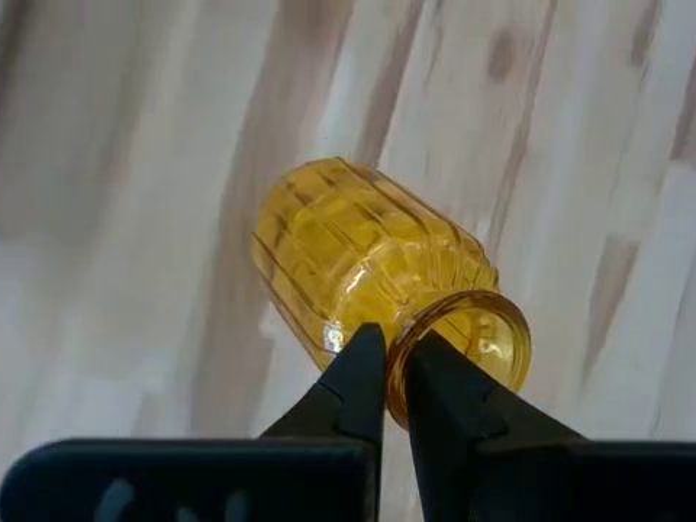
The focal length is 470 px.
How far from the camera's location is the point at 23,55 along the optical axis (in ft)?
0.846

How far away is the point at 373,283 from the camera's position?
108 millimetres

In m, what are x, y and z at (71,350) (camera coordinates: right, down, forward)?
(-0.156, 0.050, 0.265)

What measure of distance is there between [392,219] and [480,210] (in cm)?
22.0

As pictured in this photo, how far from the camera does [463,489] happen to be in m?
0.061

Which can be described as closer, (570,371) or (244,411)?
(244,411)

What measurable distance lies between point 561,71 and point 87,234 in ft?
1.086

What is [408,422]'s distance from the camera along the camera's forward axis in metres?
0.089

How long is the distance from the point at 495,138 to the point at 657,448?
0.314 metres

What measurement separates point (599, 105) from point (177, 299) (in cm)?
32.3

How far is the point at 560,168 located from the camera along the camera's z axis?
0.334 metres

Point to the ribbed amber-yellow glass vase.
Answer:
[373, 283]

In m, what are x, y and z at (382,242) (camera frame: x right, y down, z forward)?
(0.008, -0.004, 0.111)

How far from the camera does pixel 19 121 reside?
258 mm

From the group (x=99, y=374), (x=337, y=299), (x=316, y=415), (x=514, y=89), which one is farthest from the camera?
(x=514, y=89)

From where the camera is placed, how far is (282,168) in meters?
0.291

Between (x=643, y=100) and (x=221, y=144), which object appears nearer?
(x=221, y=144)

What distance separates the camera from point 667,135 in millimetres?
355
